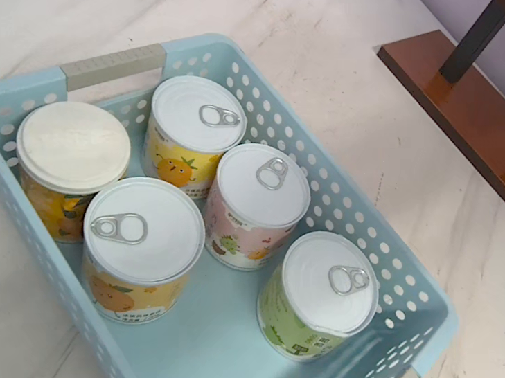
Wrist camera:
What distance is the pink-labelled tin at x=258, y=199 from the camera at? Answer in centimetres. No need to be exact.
Around 35 centimetres.
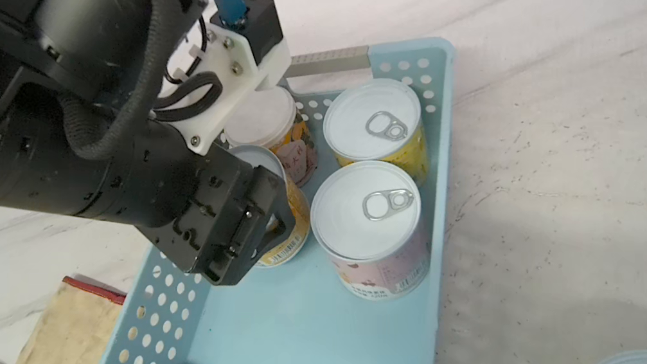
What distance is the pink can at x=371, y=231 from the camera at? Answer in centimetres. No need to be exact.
Around 29 centimetres.
